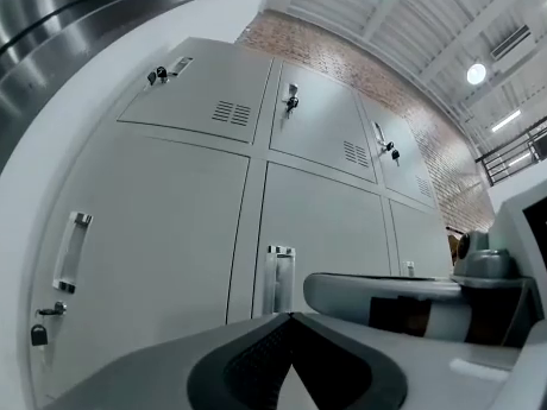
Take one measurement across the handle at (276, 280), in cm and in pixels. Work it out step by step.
True size: about 4.2 cm
Opposite edges: (264, 280), (294, 281)
Apparent size = sqrt((294 - 264)^2 + (281 - 280)^2) = 30 px
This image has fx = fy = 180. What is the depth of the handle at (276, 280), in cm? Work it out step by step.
Depth = focal length * true size / apparent size = 180 * 4.2 / 30 = 25.2 cm
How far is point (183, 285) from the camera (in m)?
0.195
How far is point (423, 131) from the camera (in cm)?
185.2
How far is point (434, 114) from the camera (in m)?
2.590
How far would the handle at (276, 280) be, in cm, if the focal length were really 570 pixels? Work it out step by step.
Depth = focal length * true size / apparent size = 570 * 4.2 / 30 = 79.8 cm
